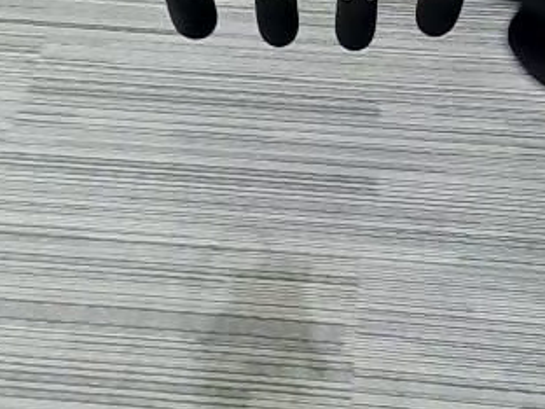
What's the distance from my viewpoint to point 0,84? 30.6 inches
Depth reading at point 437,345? 23.2 inches
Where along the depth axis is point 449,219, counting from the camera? 25.6 inches
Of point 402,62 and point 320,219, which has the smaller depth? point 320,219
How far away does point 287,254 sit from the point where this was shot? 25.4 inches
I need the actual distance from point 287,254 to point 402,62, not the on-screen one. 13.1 inches
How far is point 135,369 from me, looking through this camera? 23.8 inches
